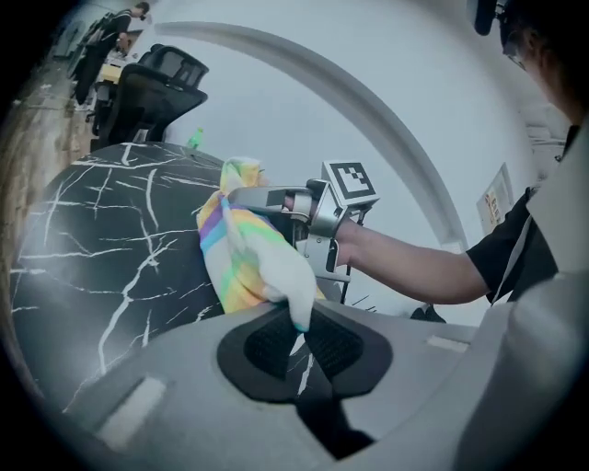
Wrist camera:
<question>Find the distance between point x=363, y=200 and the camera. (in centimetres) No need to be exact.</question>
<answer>16 cm.</answer>
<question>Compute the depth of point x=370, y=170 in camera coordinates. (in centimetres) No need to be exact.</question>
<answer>78 cm.</answer>
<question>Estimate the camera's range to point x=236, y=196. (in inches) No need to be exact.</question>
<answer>6 in.</answer>
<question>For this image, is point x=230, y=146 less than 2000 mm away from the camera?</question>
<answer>Yes.</answer>
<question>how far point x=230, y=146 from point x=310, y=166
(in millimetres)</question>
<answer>610 mm.</answer>
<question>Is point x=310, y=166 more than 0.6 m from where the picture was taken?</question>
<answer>Yes.</answer>
